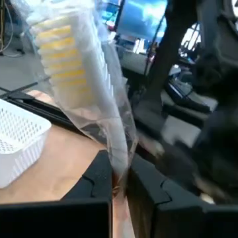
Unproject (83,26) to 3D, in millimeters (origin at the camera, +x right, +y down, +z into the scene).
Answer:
(-13, -33, 75)

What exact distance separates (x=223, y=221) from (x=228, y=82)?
0.865 ft

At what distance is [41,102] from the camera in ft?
2.130

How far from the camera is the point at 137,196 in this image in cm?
7.7

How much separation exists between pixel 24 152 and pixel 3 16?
450.9cm

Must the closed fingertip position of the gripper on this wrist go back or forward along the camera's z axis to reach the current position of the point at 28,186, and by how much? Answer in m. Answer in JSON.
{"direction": "forward", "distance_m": 0.264}

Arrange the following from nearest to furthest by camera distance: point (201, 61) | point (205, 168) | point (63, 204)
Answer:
point (63, 204)
point (205, 168)
point (201, 61)

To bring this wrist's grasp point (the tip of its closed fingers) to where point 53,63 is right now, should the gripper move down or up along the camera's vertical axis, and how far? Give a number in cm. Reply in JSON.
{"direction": "up", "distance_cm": 4.1}

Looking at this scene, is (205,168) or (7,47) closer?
(205,168)

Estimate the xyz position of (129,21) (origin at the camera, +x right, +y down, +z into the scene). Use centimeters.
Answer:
(4.4, -42.0, 93.1)

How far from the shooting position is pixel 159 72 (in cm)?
52.4

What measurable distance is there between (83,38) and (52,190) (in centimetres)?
36.7

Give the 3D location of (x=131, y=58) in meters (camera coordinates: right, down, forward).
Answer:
(0.063, -0.310, 1.124)

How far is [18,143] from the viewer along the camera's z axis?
1.510 ft

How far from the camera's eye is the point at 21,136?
45.6cm

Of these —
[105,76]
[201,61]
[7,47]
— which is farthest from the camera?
[7,47]

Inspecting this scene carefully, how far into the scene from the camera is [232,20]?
1.092 ft

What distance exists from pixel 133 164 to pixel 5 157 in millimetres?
287

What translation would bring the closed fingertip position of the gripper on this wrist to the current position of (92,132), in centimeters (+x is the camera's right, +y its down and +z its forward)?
(-1.1, -1.4, -1.9)

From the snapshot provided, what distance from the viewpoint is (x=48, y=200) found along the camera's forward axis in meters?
0.366

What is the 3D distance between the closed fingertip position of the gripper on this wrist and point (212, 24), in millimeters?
297

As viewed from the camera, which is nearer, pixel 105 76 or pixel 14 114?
pixel 105 76

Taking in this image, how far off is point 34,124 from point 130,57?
836mm

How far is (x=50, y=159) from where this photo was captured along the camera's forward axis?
18.06 inches

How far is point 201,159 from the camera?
220mm
